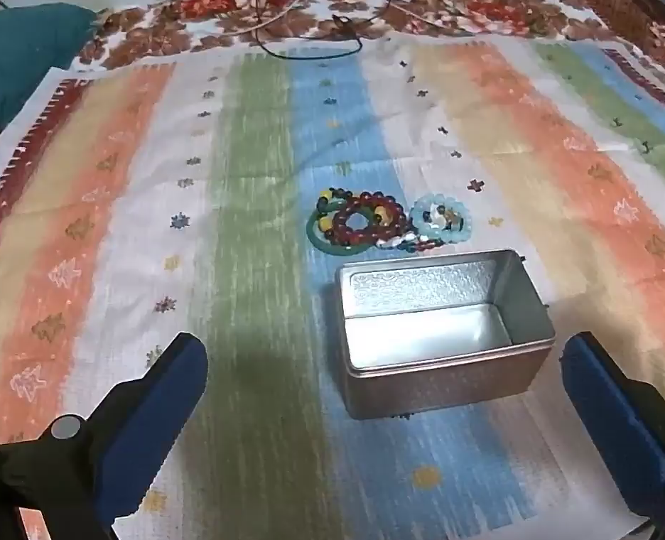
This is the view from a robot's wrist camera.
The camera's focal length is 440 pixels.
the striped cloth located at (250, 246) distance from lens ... 43 centimeters
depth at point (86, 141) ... 58 centimeters
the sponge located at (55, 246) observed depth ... Sponge not visible
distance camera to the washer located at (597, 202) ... Not in frame
